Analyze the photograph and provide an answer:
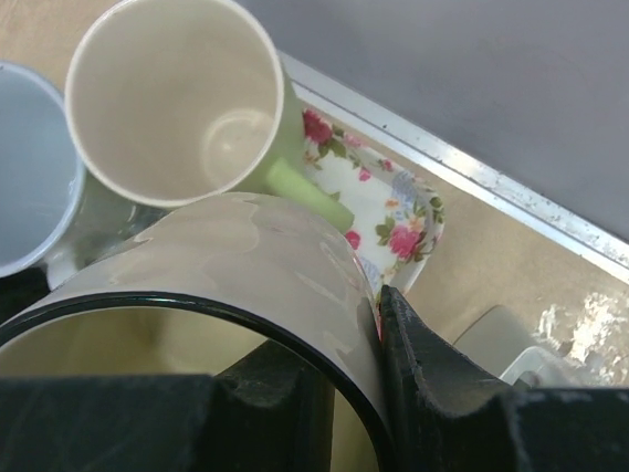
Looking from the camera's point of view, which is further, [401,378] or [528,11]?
[528,11]

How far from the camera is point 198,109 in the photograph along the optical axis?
261 millimetres

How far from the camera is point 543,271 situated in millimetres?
251

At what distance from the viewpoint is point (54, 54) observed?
0.308m

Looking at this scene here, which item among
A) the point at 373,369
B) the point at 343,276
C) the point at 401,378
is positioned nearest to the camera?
the point at 401,378

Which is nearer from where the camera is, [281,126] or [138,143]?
[281,126]

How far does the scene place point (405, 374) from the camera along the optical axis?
3.12 inches

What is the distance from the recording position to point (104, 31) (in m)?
0.187

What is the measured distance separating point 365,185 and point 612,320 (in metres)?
0.154

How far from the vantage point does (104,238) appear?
22.5 cm

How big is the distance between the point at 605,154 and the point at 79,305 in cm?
22.5

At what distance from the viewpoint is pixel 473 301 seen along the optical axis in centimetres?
25.7

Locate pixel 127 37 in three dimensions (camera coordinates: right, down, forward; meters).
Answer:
(-0.072, -0.077, 0.193)

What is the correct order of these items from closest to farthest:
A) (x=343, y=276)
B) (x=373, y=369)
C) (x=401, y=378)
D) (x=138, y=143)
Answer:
(x=401, y=378)
(x=373, y=369)
(x=343, y=276)
(x=138, y=143)

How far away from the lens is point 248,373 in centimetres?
8.3

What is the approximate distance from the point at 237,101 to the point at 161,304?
20.5 cm

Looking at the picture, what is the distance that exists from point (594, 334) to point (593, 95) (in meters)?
0.134

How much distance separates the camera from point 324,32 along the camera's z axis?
0.266 metres

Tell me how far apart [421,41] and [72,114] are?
0.148 metres

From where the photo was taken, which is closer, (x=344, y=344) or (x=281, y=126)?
(x=344, y=344)

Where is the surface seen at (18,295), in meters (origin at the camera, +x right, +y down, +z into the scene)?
(-0.139, 0.028, 0.239)

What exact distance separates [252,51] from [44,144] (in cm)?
11.5

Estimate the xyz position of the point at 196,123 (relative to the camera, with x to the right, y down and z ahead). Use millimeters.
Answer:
(-64, -61, 269)
